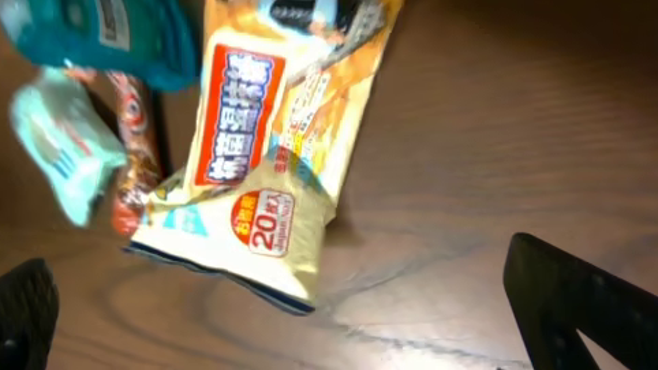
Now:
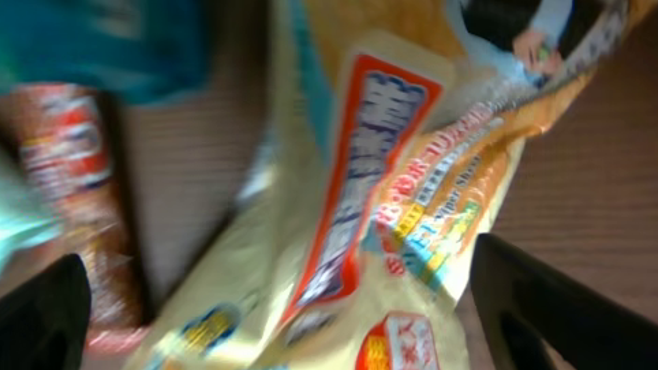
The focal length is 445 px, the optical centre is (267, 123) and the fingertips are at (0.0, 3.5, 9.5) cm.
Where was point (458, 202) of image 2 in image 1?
[319, 130]
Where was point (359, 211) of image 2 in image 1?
[246, 130]
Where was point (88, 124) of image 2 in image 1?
[136, 101]
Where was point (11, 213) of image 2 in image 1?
[105, 148]
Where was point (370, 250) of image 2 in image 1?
[267, 159]
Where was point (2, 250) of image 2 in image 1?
[102, 168]
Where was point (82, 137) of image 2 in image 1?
[131, 107]
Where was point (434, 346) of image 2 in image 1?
[293, 209]
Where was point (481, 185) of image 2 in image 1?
[331, 117]
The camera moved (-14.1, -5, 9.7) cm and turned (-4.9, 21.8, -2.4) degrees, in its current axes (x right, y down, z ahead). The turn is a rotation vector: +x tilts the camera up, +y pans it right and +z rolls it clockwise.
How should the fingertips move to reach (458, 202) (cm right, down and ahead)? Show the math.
In image 1: (319, 130)
Lens distortion: small
Corrected for the turn = (319, 130) rotated by (4.9, -21.8, 2.4) degrees = (147, 90)
Parallax in x = 147 - 458 = -311 px
Pixels from centre = 147 - 267 = -120 px
Depth = (focal length × move right - pixels from centre × move ahead) / parallax = (445 × (-14.1) - (-120) × 9.7) / (-311) = (-6274.5 - (-1164)) / (-311) = -5110.5 / (-311) = 16.4 cm
Right of the camera = (x - centre x) × depth / focal length = (458 - 267) × 16.4 / 445 = 7.0 cm
Down from the camera = (y - centre y) × depth / focal length = (202 - 123) × 16.4 / 445 = 2.9 cm
From the fingertips = (right, down, depth) - fingertips = (7.0, 2.9, 16.4) - (0.0, 3.5, 9.5) = (7.0, -0.6, 6.9) cm
Is that point where the fingertips would close? no
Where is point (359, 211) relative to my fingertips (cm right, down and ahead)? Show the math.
In image 1: (246, 130)
Lens distortion: small
Corrected for the turn = (246, 130) rotated by (4.9, -21.8, 2.4) degrees = (64, 85)
Parallax in x = 64 - 359 = -295 px
Pixels from centre = 64 - 267 = -203 px
Depth = (focal length × move right - pixels from centre × move ahead) / parallax = (445 × (-14.1) - (-203) × 9.7) / (-295) = (-6274.5 - (-1969.1)) / (-295) = -4305.4 / (-295) = 14.6 cm
Right of the camera = (x - centre x) × depth / focal length = (359 - 267) × 14.6 / 445 = 3.0 cm
Down from the camera = (y - centre y) × depth / focal length = (211 - 123) × 14.6 / 445 = 2.9 cm
From the fingertips = (right, down, depth) - fingertips = (3.0, 2.9, 14.6) - (0.0, 3.5, 9.5) = (3.0, -0.6, 5.1) cm
Is that point where the fingertips would close? no
